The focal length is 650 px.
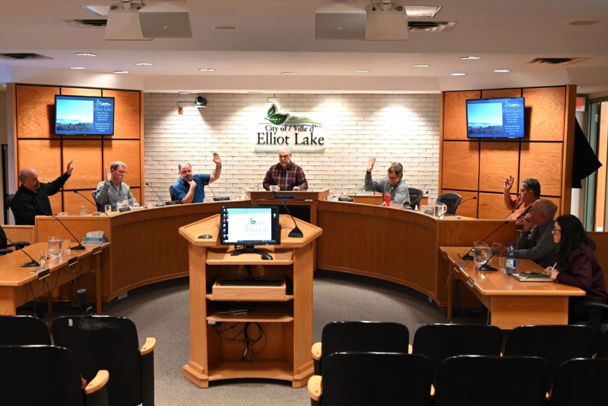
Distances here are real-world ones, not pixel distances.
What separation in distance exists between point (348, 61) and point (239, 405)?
486 cm

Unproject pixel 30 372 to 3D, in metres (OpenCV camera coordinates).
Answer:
(-1.27, 0.79, 3.01)

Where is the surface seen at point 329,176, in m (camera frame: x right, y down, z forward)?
(0.45, -0.48, 11.69)

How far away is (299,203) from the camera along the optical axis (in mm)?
8211

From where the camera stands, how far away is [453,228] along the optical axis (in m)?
6.69

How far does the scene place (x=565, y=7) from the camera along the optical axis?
511 centimetres

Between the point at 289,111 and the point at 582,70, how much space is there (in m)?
4.99

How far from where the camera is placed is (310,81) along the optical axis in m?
10.4

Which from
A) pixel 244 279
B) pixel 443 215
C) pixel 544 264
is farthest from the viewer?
pixel 443 215

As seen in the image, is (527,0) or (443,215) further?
(443,215)

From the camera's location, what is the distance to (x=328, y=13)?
190 inches

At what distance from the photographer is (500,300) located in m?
4.84

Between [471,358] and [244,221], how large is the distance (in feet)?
7.36

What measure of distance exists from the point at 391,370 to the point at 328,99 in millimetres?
8912

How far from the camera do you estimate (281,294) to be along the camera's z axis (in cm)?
463

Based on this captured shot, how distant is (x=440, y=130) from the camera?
10336mm

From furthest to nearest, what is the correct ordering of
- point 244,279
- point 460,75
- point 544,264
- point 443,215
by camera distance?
point 460,75 → point 443,215 → point 544,264 → point 244,279

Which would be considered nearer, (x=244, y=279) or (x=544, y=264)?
(x=244, y=279)

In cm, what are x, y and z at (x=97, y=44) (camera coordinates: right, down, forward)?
(-213, -163, 671)

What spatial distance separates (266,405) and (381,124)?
7.69 m

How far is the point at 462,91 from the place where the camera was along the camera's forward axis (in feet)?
32.9

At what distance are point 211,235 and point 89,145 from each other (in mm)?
5748

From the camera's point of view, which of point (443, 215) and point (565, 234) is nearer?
point (565, 234)
